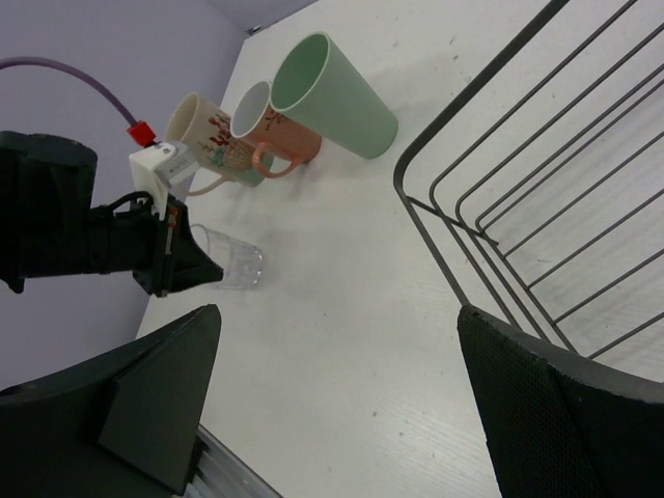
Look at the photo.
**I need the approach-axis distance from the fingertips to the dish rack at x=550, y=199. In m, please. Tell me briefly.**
About 0.155 meters.

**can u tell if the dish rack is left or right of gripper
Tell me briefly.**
Right.

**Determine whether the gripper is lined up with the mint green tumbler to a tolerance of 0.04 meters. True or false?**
False.

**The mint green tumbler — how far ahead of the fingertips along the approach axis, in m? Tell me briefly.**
Something like 0.274 meters.

